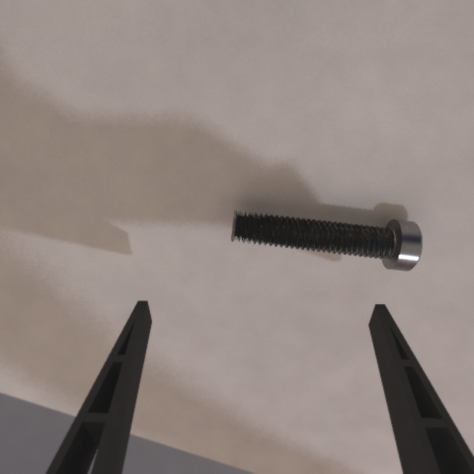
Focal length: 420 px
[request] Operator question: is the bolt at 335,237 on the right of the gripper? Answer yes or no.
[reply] yes
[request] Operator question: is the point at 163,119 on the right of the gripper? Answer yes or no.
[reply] no
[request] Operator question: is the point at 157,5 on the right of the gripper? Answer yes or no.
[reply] no
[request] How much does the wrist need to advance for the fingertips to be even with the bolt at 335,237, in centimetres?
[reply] 1.5 centimetres
